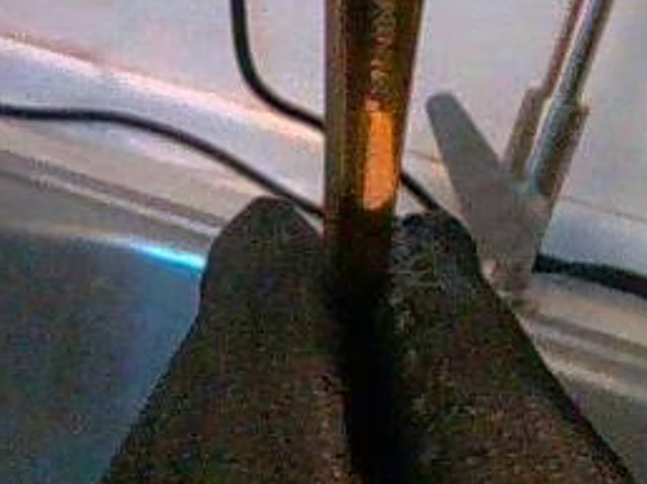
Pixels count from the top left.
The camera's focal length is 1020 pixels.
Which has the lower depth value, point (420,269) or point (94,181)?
point (420,269)
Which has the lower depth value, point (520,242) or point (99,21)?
point (520,242)
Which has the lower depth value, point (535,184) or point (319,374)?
point (319,374)
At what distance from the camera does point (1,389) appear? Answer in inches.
15.4
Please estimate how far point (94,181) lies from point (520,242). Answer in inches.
7.1
